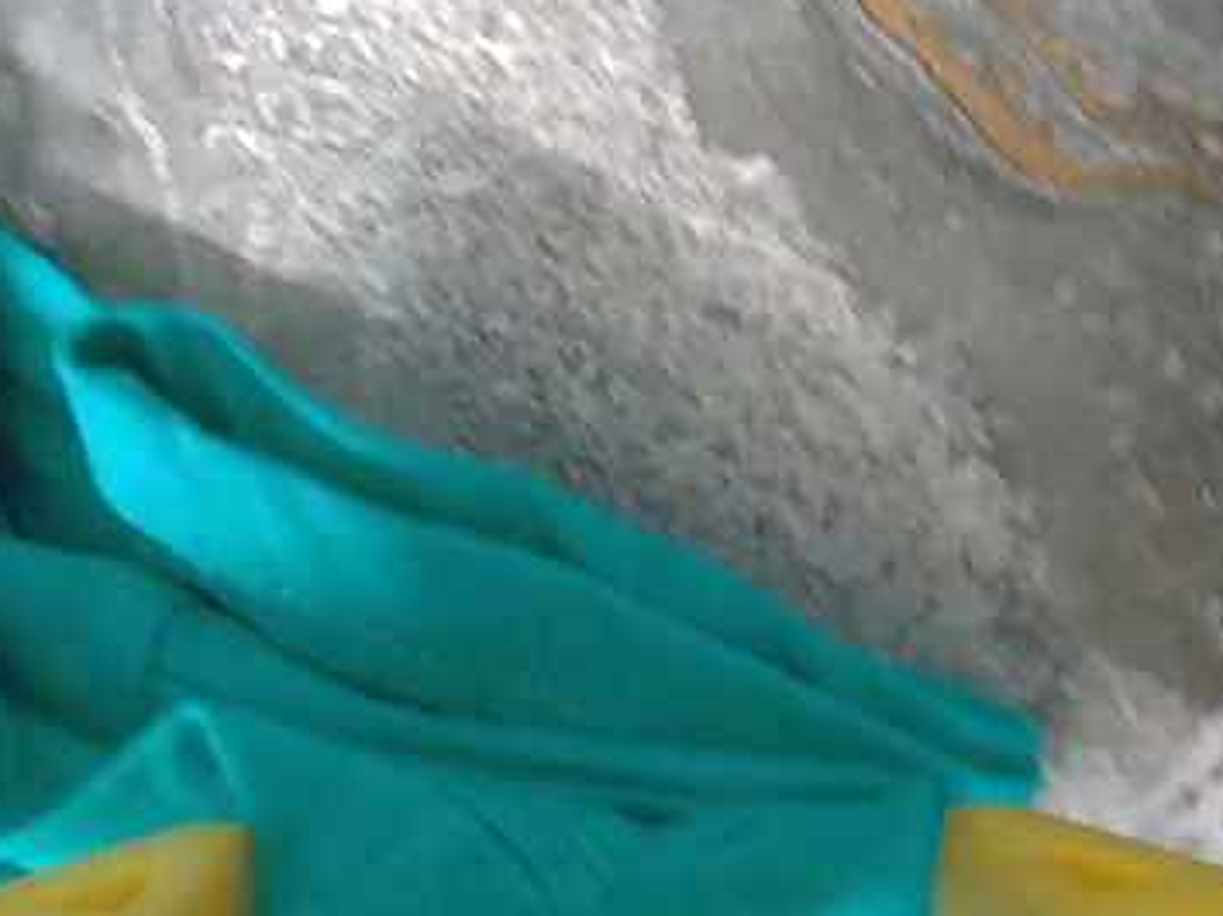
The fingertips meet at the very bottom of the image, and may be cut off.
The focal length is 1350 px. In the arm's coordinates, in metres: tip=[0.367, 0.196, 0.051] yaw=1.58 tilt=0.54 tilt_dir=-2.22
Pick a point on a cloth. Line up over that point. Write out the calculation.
Cloth: at (597, 817)
Going straight down, the gripper lands at: (616, 867)
Offset right in the image ~ -0.004 m
Offset up in the image ~ 0.001 m
Image right, in the arm's axes = (cos(yaw), sin(yaw)) = (cos(1.58), sin(1.58)) = (-0.009, 1.000)
Image up, in the arm's axes = (-sin(yaw), cos(yaw)) = (-1.000, -0.009)
Move = offset right * image right + offset up * image up = -0.004 * (-0.009, 1.000) + 0.001 * (-1.000, -0.009) = (-0.001, -0.004) m
Target = tip + move = (0.367, 0.196) + (-0.001, -0.004) = (0.366, 0.192) m
Distance to move = sqrt((-0.001)**2 + (-0.004)**2) = 0.004 m
Lined up to begin with (within 0.02 m)? 0.004 < 0.02, so yes
